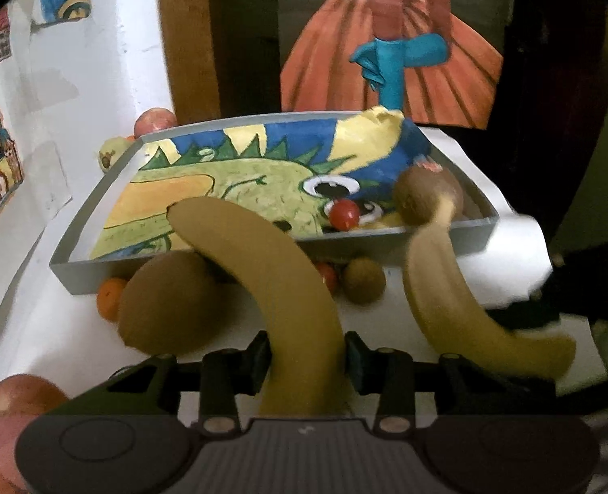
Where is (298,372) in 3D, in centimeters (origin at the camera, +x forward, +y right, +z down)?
(11.4, -0.2, 5.1)

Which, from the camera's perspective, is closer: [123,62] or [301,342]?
[301,342]

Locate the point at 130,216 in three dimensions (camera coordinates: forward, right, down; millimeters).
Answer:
(258, -171, -32)

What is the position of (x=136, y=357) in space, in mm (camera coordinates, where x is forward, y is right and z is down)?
(155, -104, 67)

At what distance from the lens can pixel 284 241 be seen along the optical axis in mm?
138

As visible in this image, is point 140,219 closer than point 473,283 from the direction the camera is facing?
No

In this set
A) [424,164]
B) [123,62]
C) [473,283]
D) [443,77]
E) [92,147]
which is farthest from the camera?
[443,77]

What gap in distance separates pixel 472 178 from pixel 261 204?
0.250 meters

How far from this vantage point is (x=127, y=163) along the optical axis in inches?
12.10

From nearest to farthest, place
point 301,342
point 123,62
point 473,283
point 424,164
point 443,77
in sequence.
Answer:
point 301,342 → point 473,283 → point 424,164 → point 123,62 → point 443,77

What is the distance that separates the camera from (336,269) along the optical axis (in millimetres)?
184

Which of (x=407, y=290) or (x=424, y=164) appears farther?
(x=424, y=164)

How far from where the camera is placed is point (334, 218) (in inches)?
8.63

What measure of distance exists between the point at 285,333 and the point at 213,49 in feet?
1.436

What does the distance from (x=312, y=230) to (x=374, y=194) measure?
3.03 inches

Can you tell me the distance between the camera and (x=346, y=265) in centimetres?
18.3

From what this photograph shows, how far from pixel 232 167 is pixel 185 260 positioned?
193 millimetres

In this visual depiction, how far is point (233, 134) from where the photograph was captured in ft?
1.187

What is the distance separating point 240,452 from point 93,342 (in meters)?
0.175

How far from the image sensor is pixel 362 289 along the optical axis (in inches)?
6.84

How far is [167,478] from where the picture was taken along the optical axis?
0.127ft

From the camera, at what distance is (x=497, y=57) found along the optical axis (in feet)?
1.805

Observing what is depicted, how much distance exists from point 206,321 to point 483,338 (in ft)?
0.458
